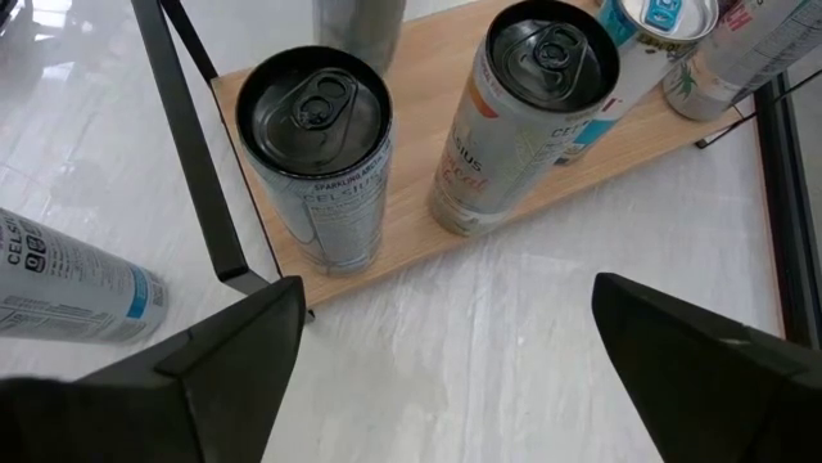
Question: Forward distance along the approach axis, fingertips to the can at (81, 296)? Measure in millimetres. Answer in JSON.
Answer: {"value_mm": 94}

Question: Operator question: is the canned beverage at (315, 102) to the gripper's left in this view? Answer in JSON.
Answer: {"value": true}

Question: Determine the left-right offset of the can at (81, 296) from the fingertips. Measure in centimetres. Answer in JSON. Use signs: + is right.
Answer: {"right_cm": -18.3}

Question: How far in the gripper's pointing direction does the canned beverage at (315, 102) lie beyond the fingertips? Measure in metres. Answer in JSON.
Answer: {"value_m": 0.059}

